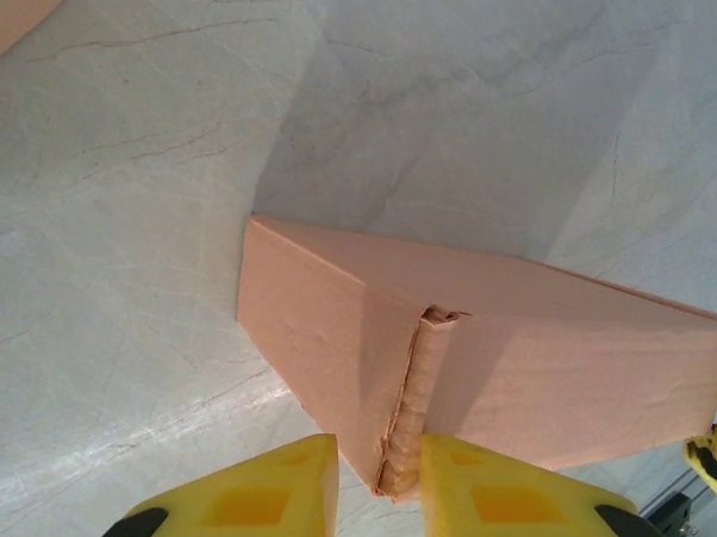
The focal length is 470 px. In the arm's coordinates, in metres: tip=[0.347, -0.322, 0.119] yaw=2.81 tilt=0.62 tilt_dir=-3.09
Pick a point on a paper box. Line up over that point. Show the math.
Paper box: pixel (556, 369)
Where the gripper would land: (378, 459)
Error right in the image ≈ 0.044 m
Error up in the image ≈ 0.010 m
Image right, in the arm's axes = (cos(yaw), sin(yaw)) = (cos(2.81), sin(2.81)) = (-0.946, 0.326)
Image up, in the arm's axes = (-sin(yaw), cos(yaw)) = (-0.326, -0.946)
Move = error right · image right + error up · image up = 0.044 · (-0.946, 0.326) + 0.010 · (-0.326, -0.946) = (-0.045, 0.005) m
New position = tip + move = (0.347, -0.322) + (-0.045, 0.005) = (0.302, -0.317) m
Length of the move = √((-0.045)² + 0.005²) = 0.045 m
Lined up before moving (within 0.02 m)? 0.045 ≥ 0.02, so no
